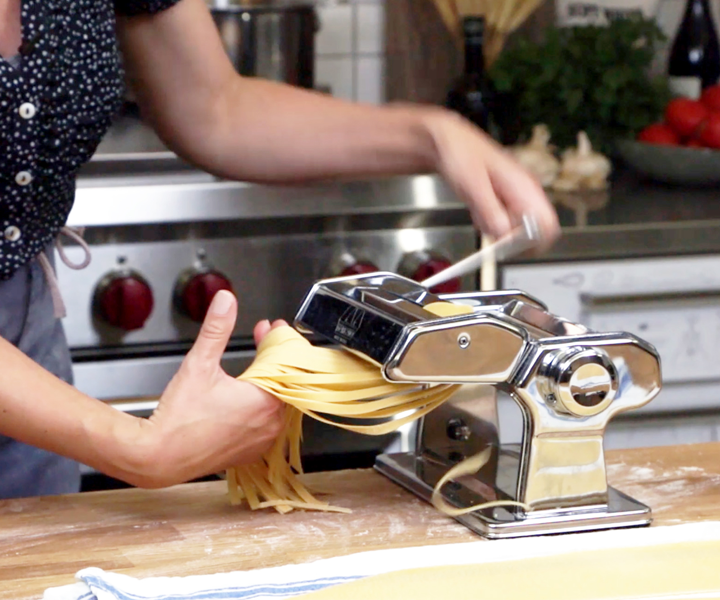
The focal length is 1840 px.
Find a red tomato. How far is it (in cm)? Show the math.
Pixel: (686, 116)
Opposite edges: (665, 117), (709, 114)
Size in pixels = sqrt((709 - 665)^2 + (117 - 114)^2) = 44 px
True size: about 5.5 cm
Distance = focal length * true size / size in pixels = 1840 * 5.5 / 44 = 230.0 cm
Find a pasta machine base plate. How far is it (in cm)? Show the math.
Pixel: (508, 516)
Opposite edges: (374, 466), (649, 524)
Size in pixels = sqrt((649 - 374)^2 + (524 - 466)^2) = 281 px
True size: about 20.4 cm
Distance = focal length * true size / size in pixels = 1840 * 20.4 / 281 = 133.6 cm
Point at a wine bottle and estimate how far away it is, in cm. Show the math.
Pixel: (474, 81)
Opposite edges: (471, 16), (481, 128)
Size in pixels = sqrt((481 - 471)^2 + (128 - 16)^2) = 112 px
True size: about 14.1 cm
Distance = focal length * true size / size in pixels = 1840 * 14.1 / 112 = 231.6 cm
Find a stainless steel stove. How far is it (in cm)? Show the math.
Pixel: (239, 252)
Opposite edges: (63, 292), (472, 229)
Size in pixels = sqrt((472 - 63)^2 + (292 - 229)^2) = 414 px
True size: about 44.8 cm
Distance = focal length * true size / size in pixels = 1840 * 44.8 / 414 = 199.1 cm
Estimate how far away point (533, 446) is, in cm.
132.2
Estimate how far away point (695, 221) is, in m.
2.02
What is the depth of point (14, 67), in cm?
144.3
